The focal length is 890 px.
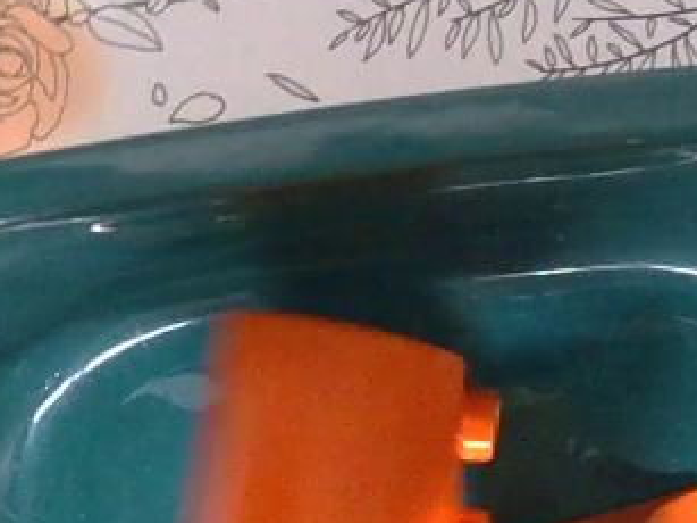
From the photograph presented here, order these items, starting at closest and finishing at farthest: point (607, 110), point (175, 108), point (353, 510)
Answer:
point (607, 110) < point (353, 510) < point (175, 108)

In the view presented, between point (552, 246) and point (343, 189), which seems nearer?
point (343, 189)

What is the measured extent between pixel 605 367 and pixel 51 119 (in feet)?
0.307

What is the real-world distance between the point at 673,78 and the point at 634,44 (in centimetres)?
7.0

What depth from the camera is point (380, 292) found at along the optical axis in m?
0.129

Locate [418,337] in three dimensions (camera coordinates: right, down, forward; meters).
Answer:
(0.010, 0.011, 0.130)

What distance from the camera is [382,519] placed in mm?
116

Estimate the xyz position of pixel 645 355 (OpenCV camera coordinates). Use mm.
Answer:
(44, 14, 129)

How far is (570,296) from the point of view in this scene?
12.9 cm

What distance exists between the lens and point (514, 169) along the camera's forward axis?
0.078m

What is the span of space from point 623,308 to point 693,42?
0.043 metres

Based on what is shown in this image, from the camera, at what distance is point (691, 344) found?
12.9cm

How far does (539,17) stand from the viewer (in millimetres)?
137

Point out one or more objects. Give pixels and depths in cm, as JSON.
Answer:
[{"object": "blurred orange brick", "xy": [334, 487], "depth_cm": 11.5}]

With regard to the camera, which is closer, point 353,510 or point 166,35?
point 353,510

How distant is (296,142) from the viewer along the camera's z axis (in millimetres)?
73

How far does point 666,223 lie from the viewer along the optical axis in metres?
0.116

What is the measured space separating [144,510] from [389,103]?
0.088 meters
